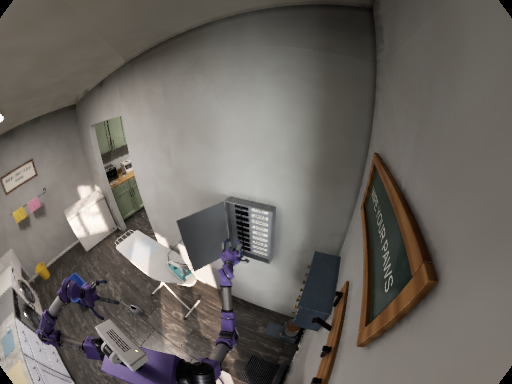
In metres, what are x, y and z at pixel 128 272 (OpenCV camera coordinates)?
(-2.029, 1.281, 2.292)

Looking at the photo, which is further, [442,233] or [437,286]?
[442,233]

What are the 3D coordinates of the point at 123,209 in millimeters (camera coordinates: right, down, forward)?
(-2835, 374, 3284)

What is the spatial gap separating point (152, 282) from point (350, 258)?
8.619 ft

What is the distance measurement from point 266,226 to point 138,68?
1.759m

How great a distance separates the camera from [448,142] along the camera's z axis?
0.525 feet

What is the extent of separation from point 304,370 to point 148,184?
2133 mm

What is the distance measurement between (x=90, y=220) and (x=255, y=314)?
3331mm

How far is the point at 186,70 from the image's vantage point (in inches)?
40.42

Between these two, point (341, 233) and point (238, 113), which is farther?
point (341, 233)

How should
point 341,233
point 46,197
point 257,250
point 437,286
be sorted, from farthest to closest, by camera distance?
point 46,197
point 257,250
point 341,233
point 437,286

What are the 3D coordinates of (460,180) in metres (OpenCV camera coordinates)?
(0.257, -0.014, 0.132)

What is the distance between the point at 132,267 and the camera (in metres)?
2.393

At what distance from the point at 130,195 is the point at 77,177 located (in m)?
1.318

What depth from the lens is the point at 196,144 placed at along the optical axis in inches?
50.20

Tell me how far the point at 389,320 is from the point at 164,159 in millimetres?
1738

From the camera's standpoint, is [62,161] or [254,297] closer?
[254,297]

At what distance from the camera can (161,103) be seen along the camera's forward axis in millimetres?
1242

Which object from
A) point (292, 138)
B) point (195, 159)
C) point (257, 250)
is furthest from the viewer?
point (257, 250)

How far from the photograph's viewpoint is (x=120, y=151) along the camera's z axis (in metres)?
3.485

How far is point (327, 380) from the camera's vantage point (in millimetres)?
313

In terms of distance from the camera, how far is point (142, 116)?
1400 millimetres

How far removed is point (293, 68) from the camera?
792mm
